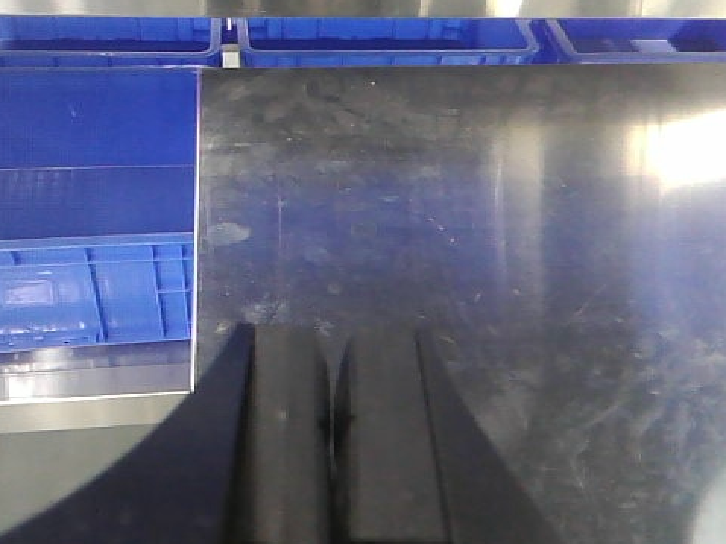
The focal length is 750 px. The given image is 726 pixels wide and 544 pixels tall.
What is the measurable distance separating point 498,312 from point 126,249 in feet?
1.496

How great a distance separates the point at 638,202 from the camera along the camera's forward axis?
18.30 inches

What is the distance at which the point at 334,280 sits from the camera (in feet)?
1.314

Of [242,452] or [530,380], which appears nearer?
[242,452]

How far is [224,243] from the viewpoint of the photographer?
0.410 metres

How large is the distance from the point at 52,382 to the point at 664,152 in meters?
0.644

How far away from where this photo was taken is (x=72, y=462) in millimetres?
1158

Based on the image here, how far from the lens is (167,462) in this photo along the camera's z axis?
0.269 ft

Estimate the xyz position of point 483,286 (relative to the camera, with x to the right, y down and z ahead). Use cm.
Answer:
(6.4, 0.7, 40.8)

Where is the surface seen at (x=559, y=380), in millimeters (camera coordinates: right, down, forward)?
(93, 51, 371)

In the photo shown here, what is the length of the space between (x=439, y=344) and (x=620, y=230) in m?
0.143

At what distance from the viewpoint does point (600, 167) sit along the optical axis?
48.5 cm

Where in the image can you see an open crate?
(22, 233)

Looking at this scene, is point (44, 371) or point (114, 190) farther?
point (114, 190)

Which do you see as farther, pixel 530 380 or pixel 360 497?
pixel 530 380

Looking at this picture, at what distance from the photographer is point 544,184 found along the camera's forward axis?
470mm

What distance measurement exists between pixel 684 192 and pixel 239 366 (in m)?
0.431

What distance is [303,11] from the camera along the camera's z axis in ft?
1.587
